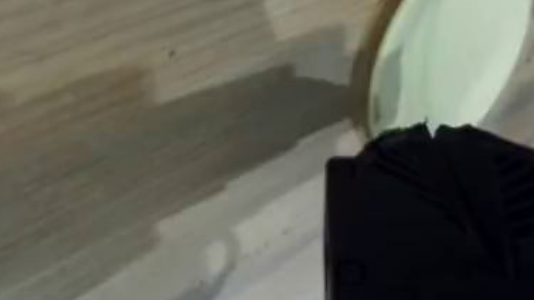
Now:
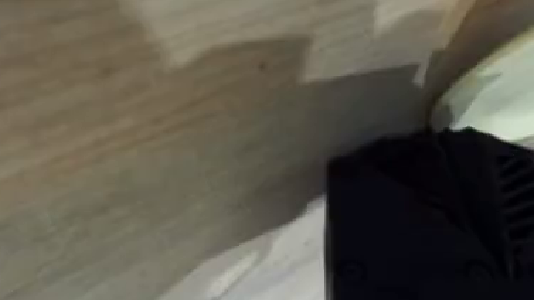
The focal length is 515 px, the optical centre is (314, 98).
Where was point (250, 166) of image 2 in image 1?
[191, 144]
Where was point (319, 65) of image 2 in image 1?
[226, 53]
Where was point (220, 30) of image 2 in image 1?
[124, 24]
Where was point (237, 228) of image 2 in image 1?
[200, 206]
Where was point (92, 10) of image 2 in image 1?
[21, 12]
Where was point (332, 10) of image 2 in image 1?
[220, 6]
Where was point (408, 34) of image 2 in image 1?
[307, 25]
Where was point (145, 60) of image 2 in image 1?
[69, 48]
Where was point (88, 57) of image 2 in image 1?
[25, 46]
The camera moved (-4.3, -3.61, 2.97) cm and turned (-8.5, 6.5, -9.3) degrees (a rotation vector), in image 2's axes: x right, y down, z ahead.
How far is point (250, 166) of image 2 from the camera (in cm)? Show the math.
In image 1: (191, 144)
Lens distortion: small
With the camera's turn undone = (191, 144) rotated by (8.5, -6.5, 9.3) degrees = (127, 42)
Shift in y = 42 - 166 = -124 px
Pixels from centre = 42 - 98 = -56 px
Depth = (focal length · move down - pixels from centre · move ahead) / shift = (515 · (-3.61) - (-56) · 2.97) / (-124) = (-1859.15 - (-166.32)) / (-124) = -1692.83 / (-124) = 13.7 cm
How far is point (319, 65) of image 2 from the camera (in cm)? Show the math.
In image 1: (226, 53)
Lens distortion: small
With the camera's turn undone = (226, 53) rotated by (8.5, -6.5, 9.3) degrees = (177, -47)
Shift in x = 177 - 319 = -142 px
Pixels from centre = 177 - 314 = -137 px
Depth = (focal length · move right - pixels from centre · move ahead) / shift = (515 · (-4.3) - (-137) · 2.97) / (-142) = (-2214.5 - (-406.89)) / (-142) = -1807.61 / (-142) = 12.7 cm
